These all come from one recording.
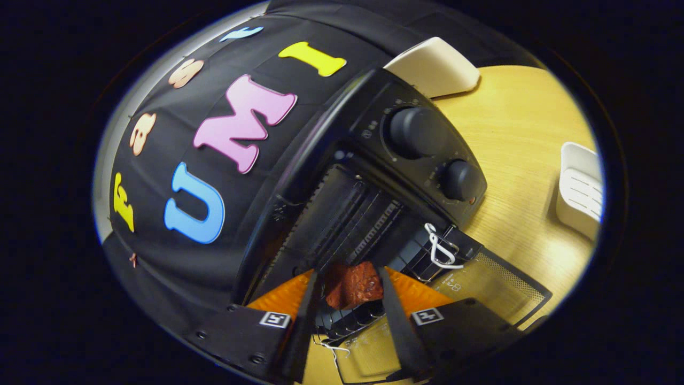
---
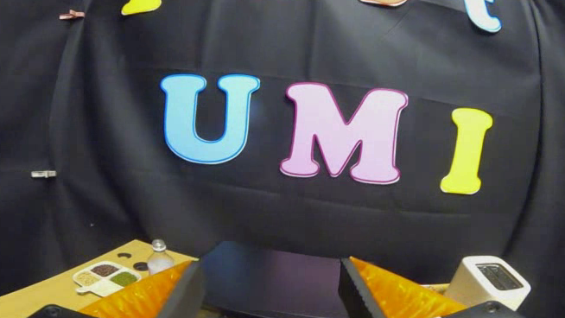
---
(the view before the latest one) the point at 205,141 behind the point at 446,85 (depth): 0.189m
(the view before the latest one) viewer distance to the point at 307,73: 0.477m
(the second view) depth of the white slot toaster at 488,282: 0.403m
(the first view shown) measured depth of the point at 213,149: 0.469m
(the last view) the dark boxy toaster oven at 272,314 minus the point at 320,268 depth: -0.149m
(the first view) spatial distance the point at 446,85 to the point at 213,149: 0.740m
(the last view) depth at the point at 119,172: 0.831m
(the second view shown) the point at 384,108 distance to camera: 0.771m
